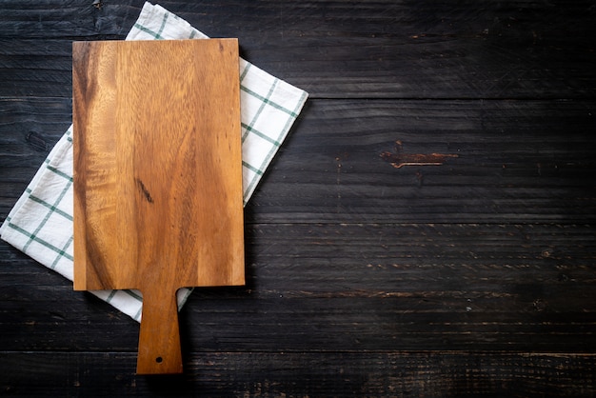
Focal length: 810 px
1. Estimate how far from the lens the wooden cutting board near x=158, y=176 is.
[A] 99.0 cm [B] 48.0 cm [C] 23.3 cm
[A]
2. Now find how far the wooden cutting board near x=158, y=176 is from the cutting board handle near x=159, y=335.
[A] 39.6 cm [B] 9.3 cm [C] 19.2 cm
[C]
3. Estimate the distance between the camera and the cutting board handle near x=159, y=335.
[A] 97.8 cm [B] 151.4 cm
[A]
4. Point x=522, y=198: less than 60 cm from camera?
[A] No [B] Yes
[A]
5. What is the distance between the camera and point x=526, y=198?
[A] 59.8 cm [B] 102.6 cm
[B]
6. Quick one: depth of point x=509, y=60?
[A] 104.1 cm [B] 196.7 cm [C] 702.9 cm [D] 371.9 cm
[A]
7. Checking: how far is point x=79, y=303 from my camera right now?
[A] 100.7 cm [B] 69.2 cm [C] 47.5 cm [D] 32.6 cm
[A]
